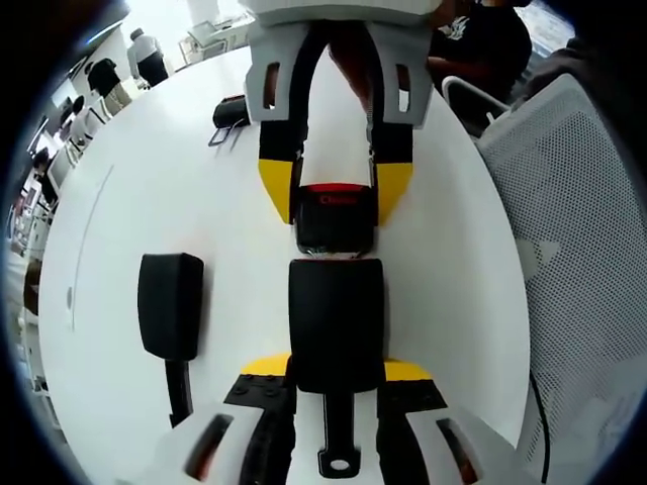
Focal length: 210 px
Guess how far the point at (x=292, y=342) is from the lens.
10.2 centimetres
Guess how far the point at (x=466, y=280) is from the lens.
13.9 centimetres
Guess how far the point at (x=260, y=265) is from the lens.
14.1 centimetres
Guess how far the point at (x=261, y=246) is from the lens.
14.5 centimetres
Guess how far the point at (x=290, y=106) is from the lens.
9.2 centimetres
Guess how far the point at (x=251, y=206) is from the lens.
15.5 centimetres
